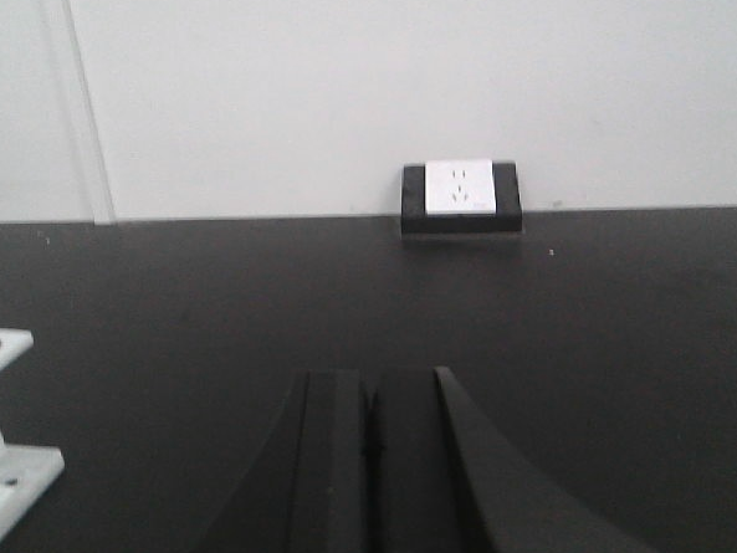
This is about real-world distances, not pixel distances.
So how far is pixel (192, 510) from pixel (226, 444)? Roughly 5.5 cm.
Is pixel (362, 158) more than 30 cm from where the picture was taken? Yep.
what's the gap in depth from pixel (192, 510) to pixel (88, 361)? Roughly 15.8 cm.
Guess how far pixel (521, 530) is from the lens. Roughly 7.1 cm.
